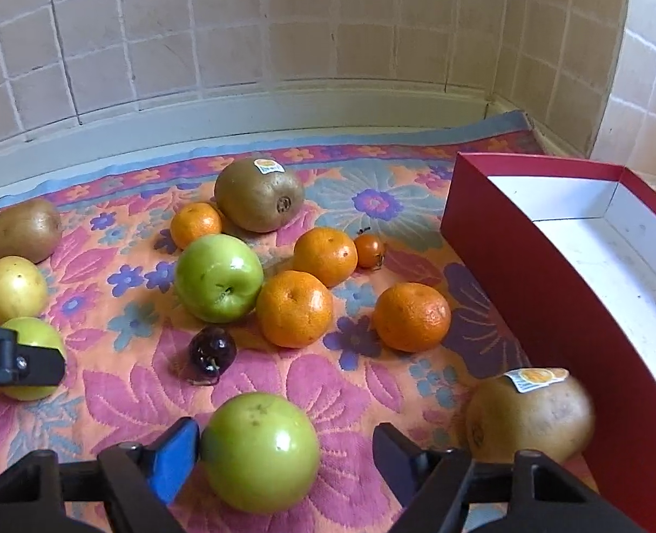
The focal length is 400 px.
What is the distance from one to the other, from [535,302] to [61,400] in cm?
27.6

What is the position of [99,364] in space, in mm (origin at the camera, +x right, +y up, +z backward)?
(-132, -53, -201)

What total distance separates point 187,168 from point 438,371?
30.2 cm

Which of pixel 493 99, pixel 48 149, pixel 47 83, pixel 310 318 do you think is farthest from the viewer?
pixel 493 99

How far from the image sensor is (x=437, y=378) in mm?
209

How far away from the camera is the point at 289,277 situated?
212 mm

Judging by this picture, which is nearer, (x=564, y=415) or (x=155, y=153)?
(x=564, y=415)

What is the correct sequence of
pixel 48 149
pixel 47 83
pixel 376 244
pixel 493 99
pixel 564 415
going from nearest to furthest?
1. pixel 564 415
2. pixel 376 244
3. pixel 47 83
4. pixel 48 149
5. pixel 493 99

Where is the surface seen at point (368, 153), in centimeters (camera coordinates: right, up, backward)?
(4.3, 11.8, -40.8)

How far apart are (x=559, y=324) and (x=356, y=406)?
120 millimetres

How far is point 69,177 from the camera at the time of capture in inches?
14.72

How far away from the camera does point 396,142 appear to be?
43.8 centimetres

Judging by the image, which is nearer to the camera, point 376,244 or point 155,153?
point 376,244

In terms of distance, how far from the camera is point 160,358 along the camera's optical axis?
208 mm

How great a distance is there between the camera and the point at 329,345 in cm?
22.2

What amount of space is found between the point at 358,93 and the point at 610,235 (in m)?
0.317

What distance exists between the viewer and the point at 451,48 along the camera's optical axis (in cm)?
44.2

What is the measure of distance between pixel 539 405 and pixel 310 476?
9.9cm

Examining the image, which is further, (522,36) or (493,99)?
(493,99)

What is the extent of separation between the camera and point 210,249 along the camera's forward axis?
8.33 inches

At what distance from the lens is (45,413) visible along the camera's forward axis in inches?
6.80

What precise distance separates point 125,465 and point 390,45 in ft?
1.600

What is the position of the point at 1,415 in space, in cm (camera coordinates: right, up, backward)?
(-19.0, -7.9, -16.7)
